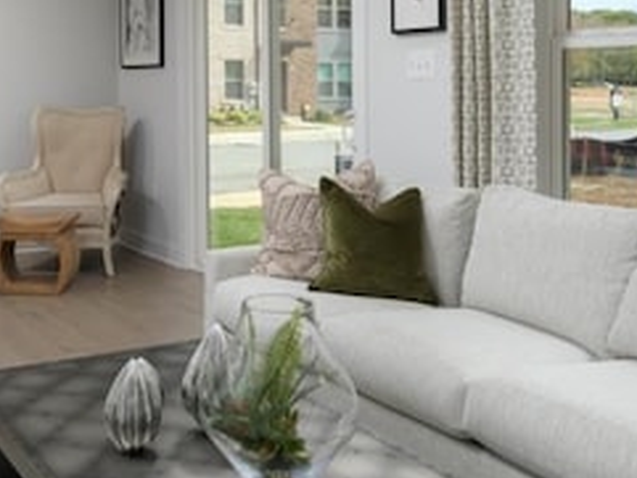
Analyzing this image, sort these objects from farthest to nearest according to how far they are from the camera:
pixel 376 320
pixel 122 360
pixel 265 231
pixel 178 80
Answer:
pixel 178 80
pixel 265 231
pixel 376 320
pixel 122 360

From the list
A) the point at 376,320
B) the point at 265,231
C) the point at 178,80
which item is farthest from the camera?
the point at 178,80

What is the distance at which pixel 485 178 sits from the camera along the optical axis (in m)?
4.16

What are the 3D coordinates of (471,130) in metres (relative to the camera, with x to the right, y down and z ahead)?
(0.60, -0.43, 4.17)

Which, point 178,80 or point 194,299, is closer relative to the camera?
point 194,299

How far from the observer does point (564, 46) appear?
165 inches

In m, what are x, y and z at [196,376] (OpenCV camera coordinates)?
(-0.23, 0.25, 1.86)

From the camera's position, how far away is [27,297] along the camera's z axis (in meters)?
5.56

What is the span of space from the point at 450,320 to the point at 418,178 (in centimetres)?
168

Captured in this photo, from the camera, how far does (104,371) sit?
2.51 metres

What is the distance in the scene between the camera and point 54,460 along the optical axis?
6.37 ft

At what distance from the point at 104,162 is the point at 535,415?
4971 mm

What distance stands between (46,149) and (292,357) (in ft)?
17.6

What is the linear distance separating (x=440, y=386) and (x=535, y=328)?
0.54 metres

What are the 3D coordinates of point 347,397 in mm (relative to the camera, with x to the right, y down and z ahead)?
(48, 279, 1798)

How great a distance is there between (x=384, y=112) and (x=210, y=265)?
4.58 feet

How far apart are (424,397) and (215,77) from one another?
4096 millimetres

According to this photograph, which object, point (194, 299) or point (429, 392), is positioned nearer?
point (429, 392)

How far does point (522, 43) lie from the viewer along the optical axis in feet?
13.2

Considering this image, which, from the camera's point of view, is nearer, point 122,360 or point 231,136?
point 122,360

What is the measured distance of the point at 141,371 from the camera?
204cm

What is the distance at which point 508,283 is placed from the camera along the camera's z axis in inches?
124

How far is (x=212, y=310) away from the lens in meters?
3.79
